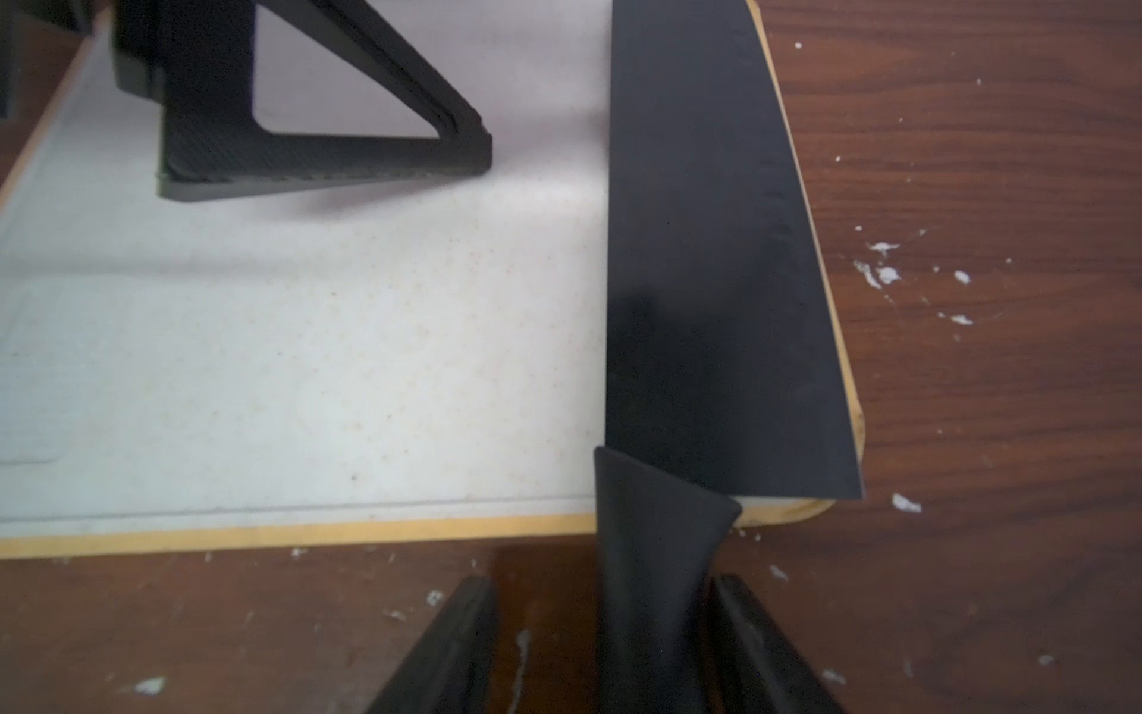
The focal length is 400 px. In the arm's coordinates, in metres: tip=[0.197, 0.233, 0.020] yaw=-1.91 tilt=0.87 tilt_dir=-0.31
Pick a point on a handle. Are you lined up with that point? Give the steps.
Handle: at (648, 556)
Spot straight below the gripper: (584, 583)
Error right in the picture ≈ 0.016 m
Error up in the picture ≈ 0.006 m
Picture right, in the arm's axes = (cos(yaw), sin(yaw)) = (cos(-1.91), sin(-1.91)) = (-0.333, -0.943)
Picture up, in the arm's axes = (-sin(yaw), cos(yaw)) = (0.943, -0.333)
Move = error right × picture right + error up × picture up = 0.016 × (-0.333, -0.943) + 0.006 × (0.943, -0.333) = (0.000, -0.017) m
Goal = tip + move = (0.197, 0.233) + (0.000, -0.017) = (0.197, 0.216) m
Distance to move = √(0.000² + (-0.017)²) = 0.017 m
Lined up (within 0.02 m)? 0.017 < 0.02, so yes
